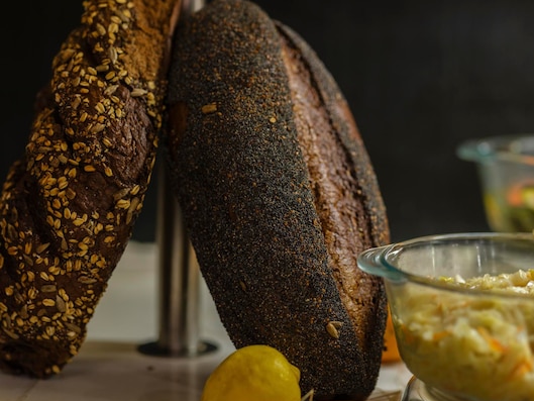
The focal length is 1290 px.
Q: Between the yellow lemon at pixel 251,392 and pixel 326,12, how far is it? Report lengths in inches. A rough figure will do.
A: about 25 inches
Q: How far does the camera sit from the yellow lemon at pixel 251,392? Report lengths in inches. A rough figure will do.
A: about 33 inches
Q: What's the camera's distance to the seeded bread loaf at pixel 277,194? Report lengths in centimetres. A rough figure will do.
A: about 89 centimetres
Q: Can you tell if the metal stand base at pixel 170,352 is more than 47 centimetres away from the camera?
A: yes
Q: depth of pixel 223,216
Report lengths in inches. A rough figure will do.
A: about 35 inches
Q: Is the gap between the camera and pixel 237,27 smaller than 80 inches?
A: yes
